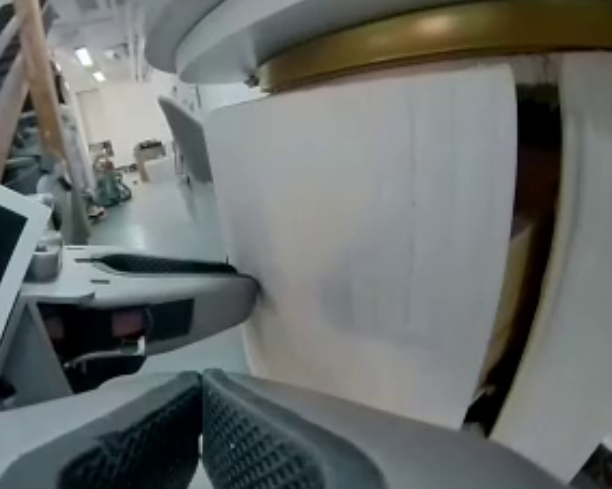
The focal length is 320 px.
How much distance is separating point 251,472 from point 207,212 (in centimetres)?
267.5

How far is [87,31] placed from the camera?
122.03 inches

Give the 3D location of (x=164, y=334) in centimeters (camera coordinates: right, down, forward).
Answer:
(-6.4, 4.4, 14.2)

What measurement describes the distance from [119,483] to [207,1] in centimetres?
18.5

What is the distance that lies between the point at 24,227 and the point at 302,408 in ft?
0.346

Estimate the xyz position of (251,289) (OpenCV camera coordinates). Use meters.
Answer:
(-0.030, 0.026, 0.183)

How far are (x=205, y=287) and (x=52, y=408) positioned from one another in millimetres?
95

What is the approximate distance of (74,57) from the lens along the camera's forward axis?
3.138 meters

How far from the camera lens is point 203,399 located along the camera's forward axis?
0.338ft

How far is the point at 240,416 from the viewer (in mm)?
90

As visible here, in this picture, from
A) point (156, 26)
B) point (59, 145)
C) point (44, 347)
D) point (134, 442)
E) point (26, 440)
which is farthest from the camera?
point (59, 145)

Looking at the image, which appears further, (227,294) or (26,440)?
(227,294)

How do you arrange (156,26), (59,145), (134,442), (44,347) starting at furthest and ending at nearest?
(59,145) → (156,26) → (44,347) → (134,442)

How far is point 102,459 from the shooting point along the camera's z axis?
0.059 metres

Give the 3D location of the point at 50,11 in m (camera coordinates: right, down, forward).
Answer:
(-2.709, -2.654, 2.343)

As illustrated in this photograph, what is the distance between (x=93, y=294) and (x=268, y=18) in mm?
139

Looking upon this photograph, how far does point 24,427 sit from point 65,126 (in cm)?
285.3

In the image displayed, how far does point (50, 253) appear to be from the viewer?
107 mm

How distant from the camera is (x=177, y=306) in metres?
0.143

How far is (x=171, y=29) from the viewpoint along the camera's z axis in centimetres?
15.2

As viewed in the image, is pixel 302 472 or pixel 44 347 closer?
pixel 302 472

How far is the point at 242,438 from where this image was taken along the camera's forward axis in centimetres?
8.8

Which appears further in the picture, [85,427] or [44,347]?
[44,347]
